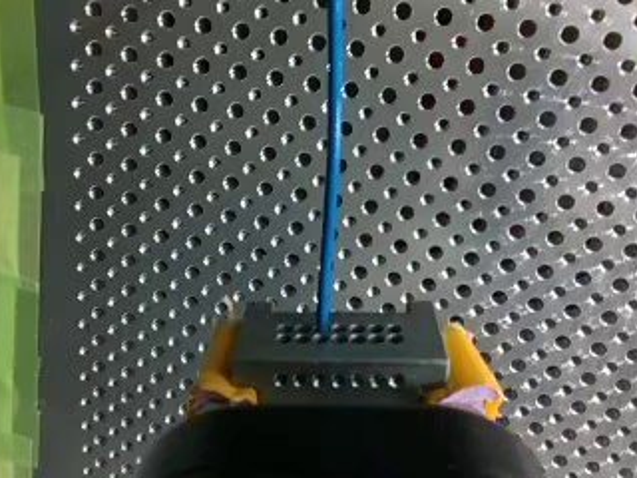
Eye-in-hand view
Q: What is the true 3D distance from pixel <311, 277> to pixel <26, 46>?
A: 20.2 centimeters
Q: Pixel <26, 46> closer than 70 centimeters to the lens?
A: Yes
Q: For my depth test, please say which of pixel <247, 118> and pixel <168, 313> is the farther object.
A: Pixel <168, 313>
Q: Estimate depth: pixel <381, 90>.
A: 31.0 centimeters
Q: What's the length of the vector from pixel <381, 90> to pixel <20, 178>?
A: 21.9 centimeters
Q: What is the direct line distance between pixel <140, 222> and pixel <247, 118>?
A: 9.3 centimeters
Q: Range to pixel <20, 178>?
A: 36.3 centimeters
